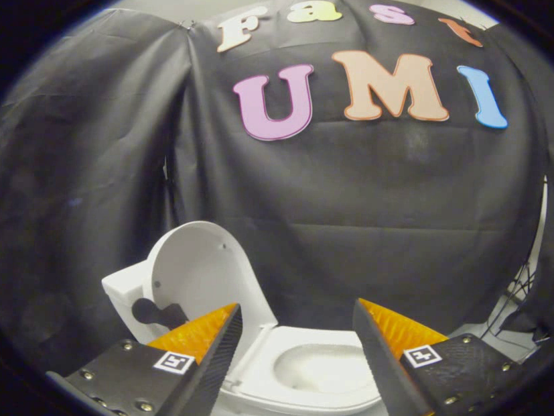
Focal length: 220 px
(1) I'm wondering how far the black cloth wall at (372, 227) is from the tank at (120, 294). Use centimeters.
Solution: Approximately 69 cm
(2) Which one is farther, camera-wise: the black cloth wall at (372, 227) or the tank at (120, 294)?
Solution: The black cloth wall
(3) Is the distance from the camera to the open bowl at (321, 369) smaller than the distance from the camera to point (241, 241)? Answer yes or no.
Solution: Yes
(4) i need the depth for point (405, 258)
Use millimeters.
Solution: Approximately 604 mm
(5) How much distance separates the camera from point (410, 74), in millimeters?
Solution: Approximately 504 mm
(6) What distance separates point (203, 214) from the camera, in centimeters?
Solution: Approximately 86 cm
